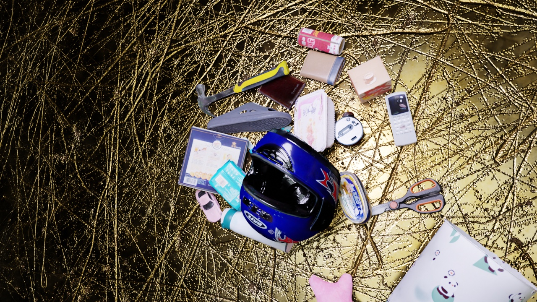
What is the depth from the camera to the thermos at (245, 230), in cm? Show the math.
Opposite edges: (221, 215), (293, 243)
Physical size across the line of sight ≈ 22.6 cm
Size in the image = √((293 - 221)² + (243 - 215)²) = 77 px
Focal length ≈ 380 px
Distance = focal length · physical size / size in the image = 380 · 22.6 / 77 = 111.5 cm
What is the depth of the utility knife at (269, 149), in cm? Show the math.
Opposite edges: (289, 126), (289, 171)
Physical size across the line of sight ≈ 13.7 cm
Size in the image = 171 - 126 = 45 px
Distance = focal length · physical size / size in the image = 380 · 13.7 / 45 = 115.7 cm
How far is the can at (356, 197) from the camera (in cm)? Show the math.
Opposite edges: (344, 171), (362, 223)
Physical size across the line of sight ≈ 15.0 cm
Size in the image = √((362 - 344)² + (223 - 171)²) = 55 px
Distance = focal length · physical size / size in the image = 380 · 15.0 / 55 = 103.6 cm
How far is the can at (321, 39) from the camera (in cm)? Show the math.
Opposite edges: (298, 35), (344, 47)
Physical size across the line of sight ≈ 14.2 cm
Size in the image = √((344 - 298)² + (47 - 35)²) = 48 px
Distance = focal length · physical size / size in the image = 380 · 14.2 / 48 = 112.4 cm
